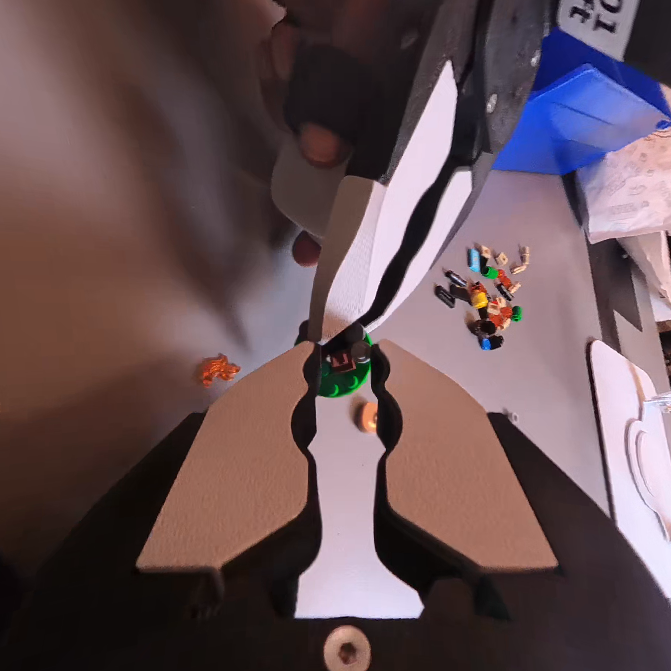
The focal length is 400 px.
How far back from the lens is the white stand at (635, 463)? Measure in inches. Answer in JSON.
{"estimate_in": 13.6}
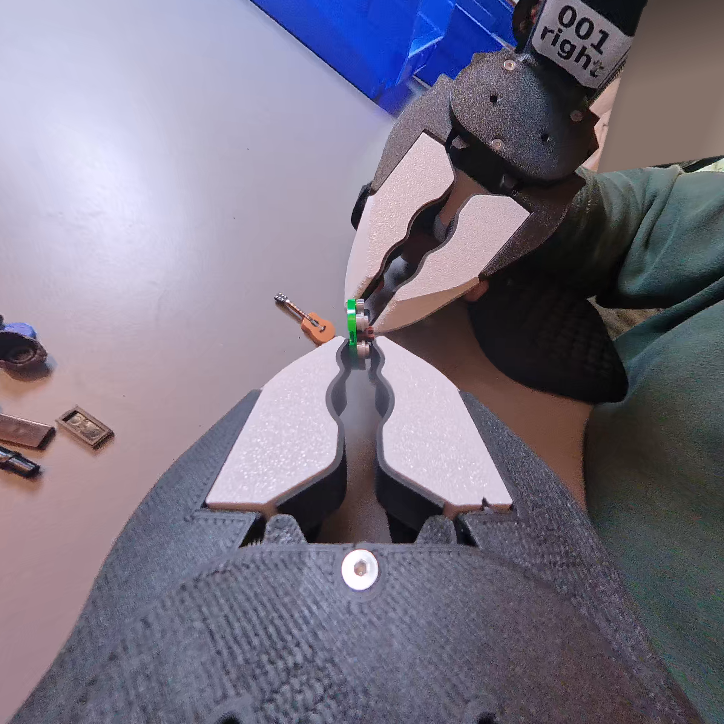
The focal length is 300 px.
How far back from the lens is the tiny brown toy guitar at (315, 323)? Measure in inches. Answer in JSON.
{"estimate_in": 6.8}
